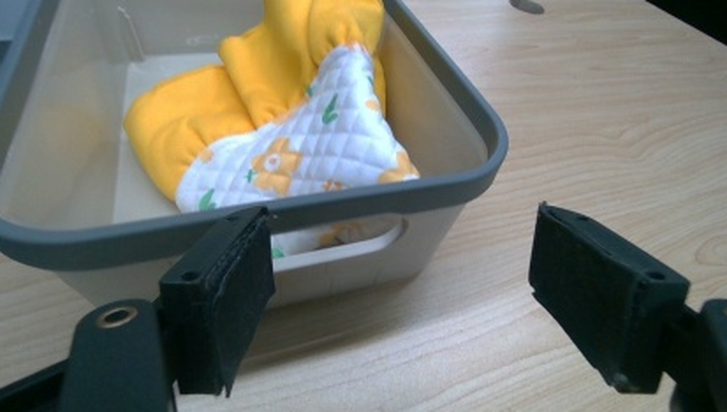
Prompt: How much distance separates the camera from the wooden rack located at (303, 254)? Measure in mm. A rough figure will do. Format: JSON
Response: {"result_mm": null}

Prompt: Please report the distance between the lens and pixel (419, 272). Measure in mm. A rough figure will do. Format: JSON
Response: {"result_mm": 215}

Prompt: How far back from the lens is the grey plastic bin located at (447, 185)? Measure in mm. A rough figure will do. Format: JSON
Response: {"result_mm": 140}

